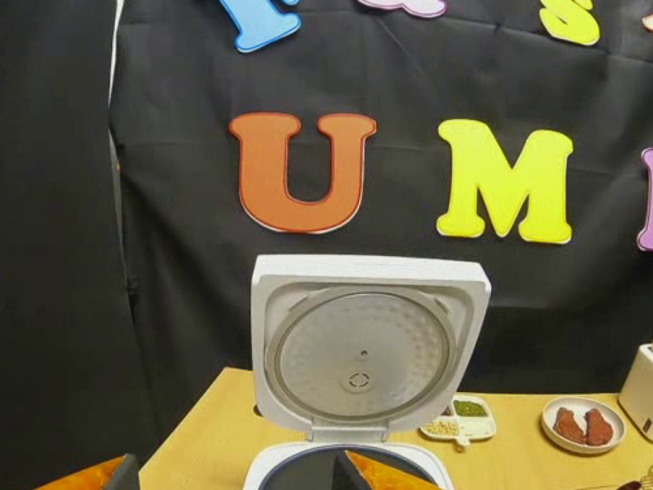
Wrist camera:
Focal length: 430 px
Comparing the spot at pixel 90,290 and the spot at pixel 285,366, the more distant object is the spot at pixel 90,290.
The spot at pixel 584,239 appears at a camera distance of 84.8 centimetres.
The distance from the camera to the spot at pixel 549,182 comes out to 85.4 centimetres.
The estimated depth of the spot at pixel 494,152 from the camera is 86.3 centimetres.
